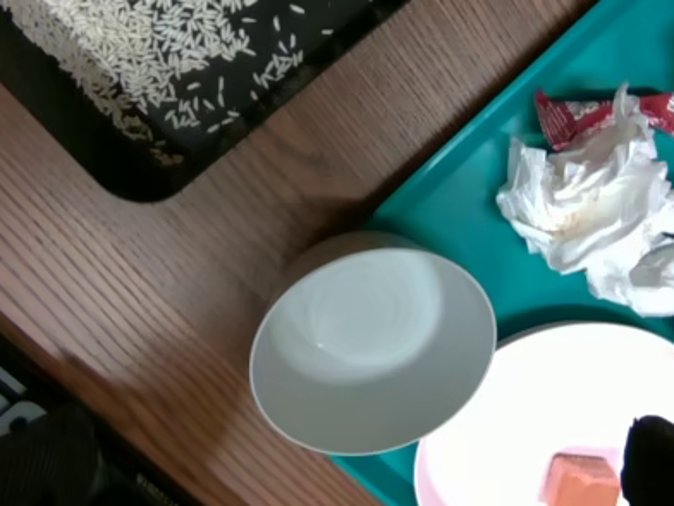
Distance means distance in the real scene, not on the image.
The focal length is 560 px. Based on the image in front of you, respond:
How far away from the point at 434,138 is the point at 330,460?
0.686 feet

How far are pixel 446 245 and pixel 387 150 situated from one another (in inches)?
2.41

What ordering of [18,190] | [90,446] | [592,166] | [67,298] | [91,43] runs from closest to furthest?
[90,446] < [592,166] < [91,43] < [18,190] < [67,298]

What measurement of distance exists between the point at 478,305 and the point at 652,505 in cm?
18.9

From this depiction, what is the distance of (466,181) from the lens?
0.293 m

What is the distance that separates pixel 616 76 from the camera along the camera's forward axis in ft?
0.896

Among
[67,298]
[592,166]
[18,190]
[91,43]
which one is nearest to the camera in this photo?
[592,166]

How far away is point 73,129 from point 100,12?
5.7cm

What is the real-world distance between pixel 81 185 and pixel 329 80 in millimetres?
140

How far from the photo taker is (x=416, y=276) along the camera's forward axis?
0.982 feet

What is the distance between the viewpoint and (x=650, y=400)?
1.103 feet

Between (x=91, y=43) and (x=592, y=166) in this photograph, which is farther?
(x=91, y=43)

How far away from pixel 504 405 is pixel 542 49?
0.670 feet

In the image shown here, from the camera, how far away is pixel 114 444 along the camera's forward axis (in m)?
0.349

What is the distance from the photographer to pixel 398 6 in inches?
9.43

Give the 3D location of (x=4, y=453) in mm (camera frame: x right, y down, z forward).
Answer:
(-44, 26, 76)

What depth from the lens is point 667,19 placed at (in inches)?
10.40

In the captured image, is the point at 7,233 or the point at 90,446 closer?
the point at 90,446

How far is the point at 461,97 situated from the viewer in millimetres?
282

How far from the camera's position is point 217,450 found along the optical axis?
0.352m

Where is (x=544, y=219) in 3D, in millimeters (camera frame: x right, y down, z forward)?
(101, -16, 267)

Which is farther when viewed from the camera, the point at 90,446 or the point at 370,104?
the point at 370,104

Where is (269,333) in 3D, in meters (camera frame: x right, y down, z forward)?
(-0.033, 0.039, 0.275)
